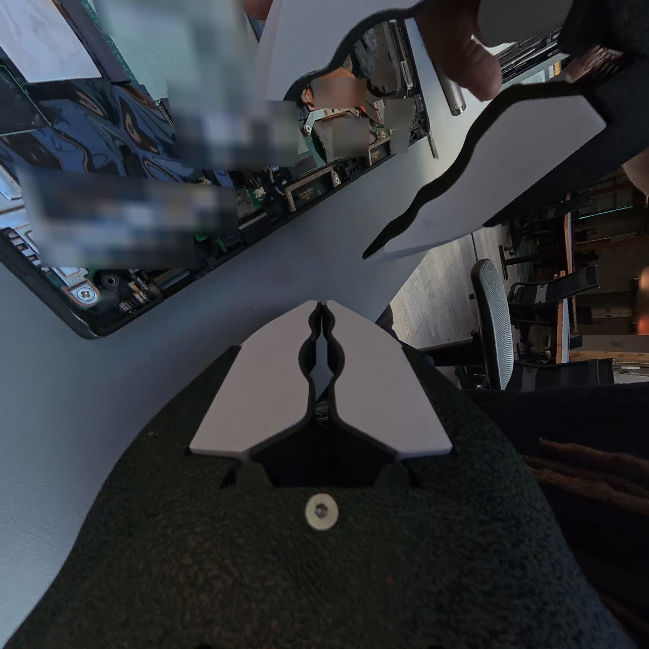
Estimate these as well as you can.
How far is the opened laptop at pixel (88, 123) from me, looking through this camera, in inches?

3.2 in

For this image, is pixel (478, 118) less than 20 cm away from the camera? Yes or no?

yes

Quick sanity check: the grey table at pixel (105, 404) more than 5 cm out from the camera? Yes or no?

yes

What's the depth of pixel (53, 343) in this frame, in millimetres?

84 mm

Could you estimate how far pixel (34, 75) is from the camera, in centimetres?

7.4 cm

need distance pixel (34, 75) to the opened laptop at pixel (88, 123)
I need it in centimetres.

1.3 cm

